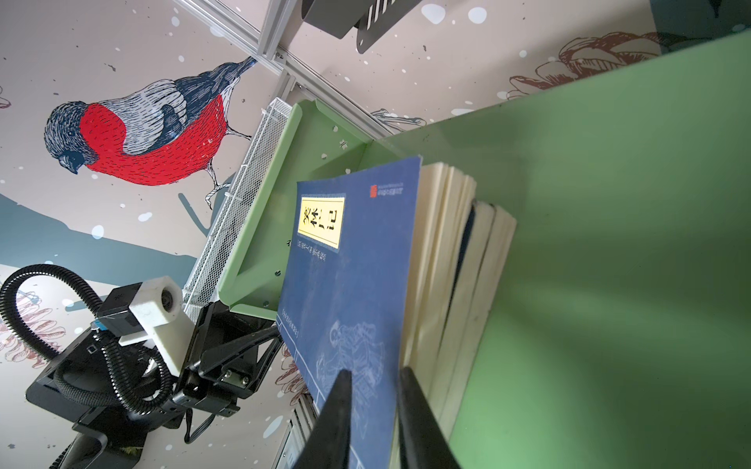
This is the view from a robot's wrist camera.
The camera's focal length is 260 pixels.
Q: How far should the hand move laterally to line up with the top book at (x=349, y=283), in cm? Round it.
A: 1 centimeter to the left
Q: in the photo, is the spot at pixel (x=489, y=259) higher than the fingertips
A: Yes
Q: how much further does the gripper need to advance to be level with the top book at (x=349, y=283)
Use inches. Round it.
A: Roughly 2 inches
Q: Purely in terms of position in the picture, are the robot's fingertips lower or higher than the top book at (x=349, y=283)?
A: Lower
